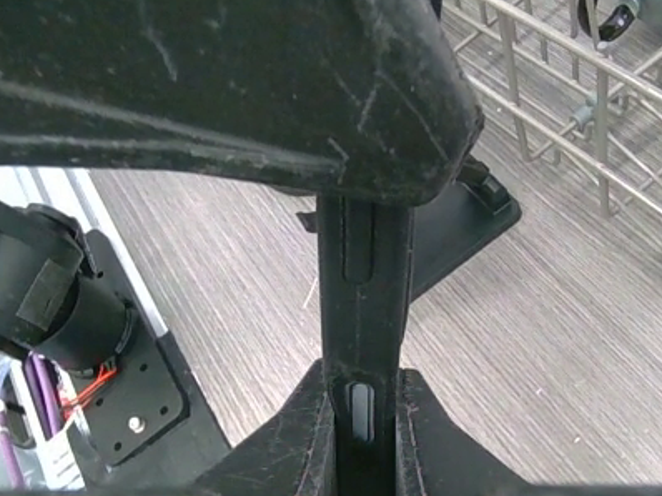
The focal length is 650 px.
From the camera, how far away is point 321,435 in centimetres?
9.9

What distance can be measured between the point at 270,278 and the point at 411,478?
392 mm

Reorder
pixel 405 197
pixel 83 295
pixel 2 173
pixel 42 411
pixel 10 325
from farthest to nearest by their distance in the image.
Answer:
pixel 2 173 → pixel 42 411 → pixel 83 295 → pixel 10 325 → pixel 405 197

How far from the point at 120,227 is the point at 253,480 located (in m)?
0.503

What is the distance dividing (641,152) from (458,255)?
0.133 m

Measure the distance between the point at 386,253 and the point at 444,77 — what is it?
0.030 meters

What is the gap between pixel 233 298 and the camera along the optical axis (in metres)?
0.473

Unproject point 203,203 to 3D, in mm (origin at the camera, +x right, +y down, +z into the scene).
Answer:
(-100, -34, 530)

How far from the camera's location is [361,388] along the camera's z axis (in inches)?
4.01

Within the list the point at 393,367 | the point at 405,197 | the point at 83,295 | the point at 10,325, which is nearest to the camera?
the point at 405,197

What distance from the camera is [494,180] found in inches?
16.12

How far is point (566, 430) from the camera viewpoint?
1.122 feet

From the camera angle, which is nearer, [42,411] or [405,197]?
[405,197]

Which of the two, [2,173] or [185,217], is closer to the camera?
[185,217]

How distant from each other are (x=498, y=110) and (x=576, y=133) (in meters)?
0.061

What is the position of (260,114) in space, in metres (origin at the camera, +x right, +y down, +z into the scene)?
(-0.007, -0.013, 0.064)

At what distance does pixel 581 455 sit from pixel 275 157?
32.4 cm

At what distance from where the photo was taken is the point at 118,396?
0.462 metres

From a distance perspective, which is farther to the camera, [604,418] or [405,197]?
[604,418]

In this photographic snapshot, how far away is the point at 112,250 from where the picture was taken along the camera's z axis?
54.3cm

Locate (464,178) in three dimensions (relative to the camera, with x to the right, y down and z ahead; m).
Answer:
(0.083, -0.042, 0.401)

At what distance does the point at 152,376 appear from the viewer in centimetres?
45.9

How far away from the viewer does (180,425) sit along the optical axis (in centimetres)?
43.8
